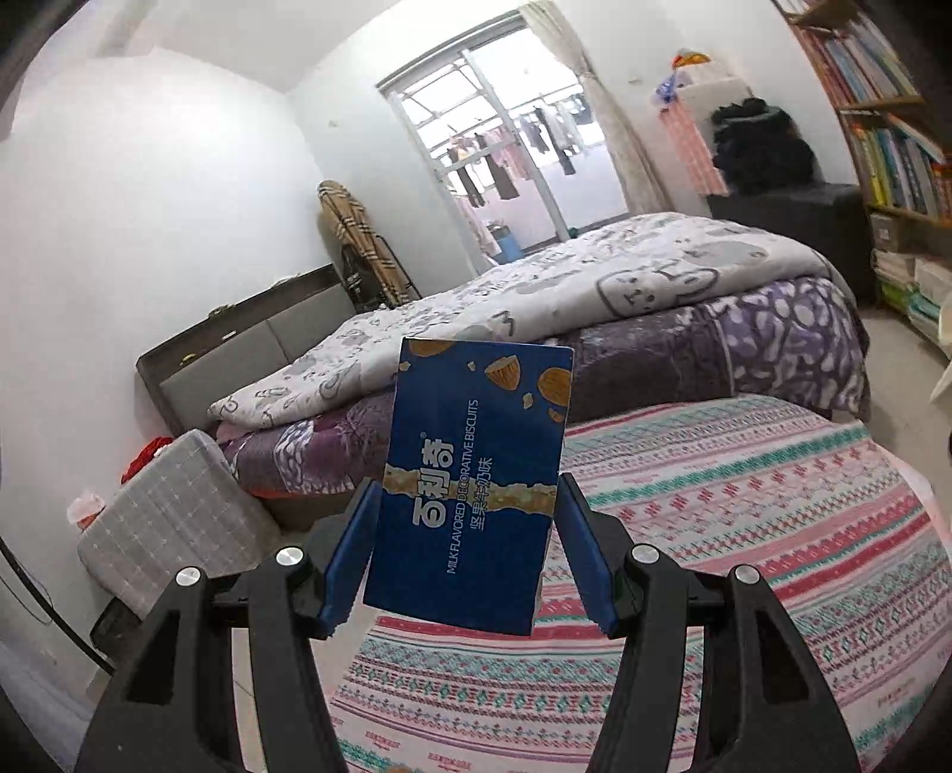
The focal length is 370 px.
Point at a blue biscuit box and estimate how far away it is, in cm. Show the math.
Position in the image: (470, 476)
Edge pixels: (385, 468), (555, 493)
Apparent size = sqrt((555 - 385)**2 + (493 - 468)**2) = 172 px
Real size ~ 5.1 cm
Depth = focal length * real size / apparent size = 370 * 5.1 / 172 = 11.0 cm
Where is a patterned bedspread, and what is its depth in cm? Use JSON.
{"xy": [431, 693], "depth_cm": 24.7}
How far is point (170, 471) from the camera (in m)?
0.874
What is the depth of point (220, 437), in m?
1.266
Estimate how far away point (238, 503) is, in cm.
105.7
